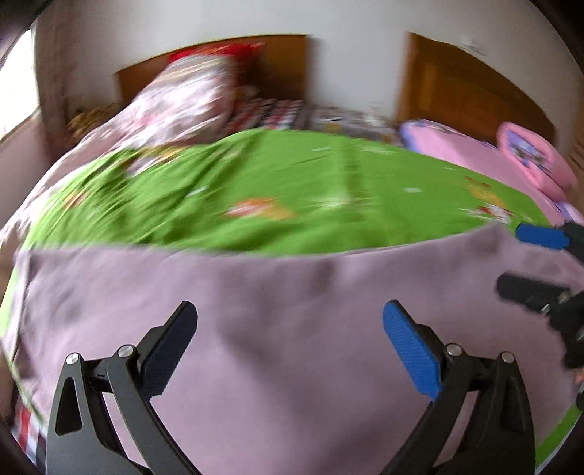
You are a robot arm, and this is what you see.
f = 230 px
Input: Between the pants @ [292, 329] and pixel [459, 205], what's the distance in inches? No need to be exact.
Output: 12 inches
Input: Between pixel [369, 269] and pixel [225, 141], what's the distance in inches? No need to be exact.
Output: 12 inches
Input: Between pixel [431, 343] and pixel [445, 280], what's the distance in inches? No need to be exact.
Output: 5 inches
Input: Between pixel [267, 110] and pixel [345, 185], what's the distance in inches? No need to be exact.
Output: 41 inches
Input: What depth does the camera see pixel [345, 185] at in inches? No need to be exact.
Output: 11 inches
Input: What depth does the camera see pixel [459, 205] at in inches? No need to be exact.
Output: 11 inches
